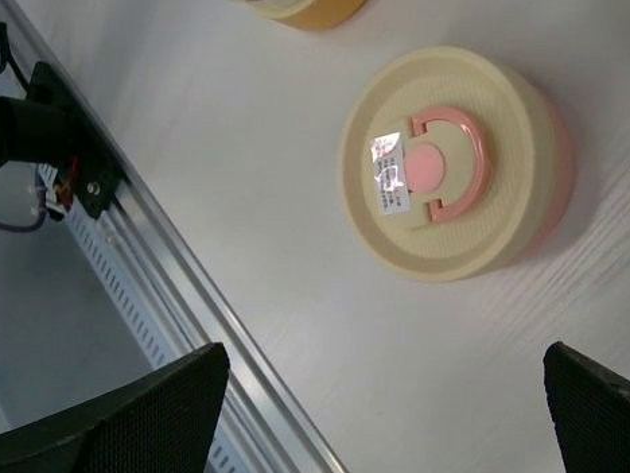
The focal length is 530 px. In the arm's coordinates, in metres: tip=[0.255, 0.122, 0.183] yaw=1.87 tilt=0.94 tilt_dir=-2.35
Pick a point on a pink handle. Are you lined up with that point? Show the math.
Pink handle: at (442, 212)
Spot straight below the gripper: (554, 299)
Offset right in the image ≈ -0.040 m
Offset up in the image ≈ 0.047 m
Image right, in the arm's axes = (cos(yaw), sin(yaw)) = (cos(1.87), sin(1.87)) = (-0.295, 0.956)
Image up, in the arm's axes = (-sin(yaw), cos(yaw)) = (-0.956, -0.295)
Move = offset right × image right + offset up × image up = -0.040 × (-0.295, 0.956) + 0.047 × (-0.956, -0.295) = (-0.033, -0.052) m
Goal = tip + move = (0.255, 0.122) + (-0.033, -0.052) = (0.222, 0.070) m
Length of the move = √((-0.033)² + (-0.052)²) = 0.062 m
Lined up (within 0.02 m)? 0.062 ≥ 0.02, so no
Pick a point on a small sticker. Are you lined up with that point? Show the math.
Small sticker: at (388, 147)
Spot straight below the gripper: (554, 299)
Offset right in the image ≈ -0.070 m
Offset up in the image ≈ 0.080 m
Image right, in the arm's axes = (cos(yaw), sin(yaw)) = (cos(1.87), sin(1.87)) = (-0.295, 0.956)
Image up, in the arm's axes = (-sin(yaw), cos(yaw)) = (-0.956, -0.295)
Move = offset right × image right + offset up × image up = -0.070 × (-0.295, 0.956) + 0.080 × (-0.956, -0.295) = (-0.056, -0.091) m
Goal = tip + move = (0.255, 0.122) + (-0.056, -0.091) = (0.199, 0.031) m
Length of the move = √((-0.056)² + (-0.091)²) = 0.107 m
Lined up (within 0.02 m)? 0.107 ≥ 0.02, so no
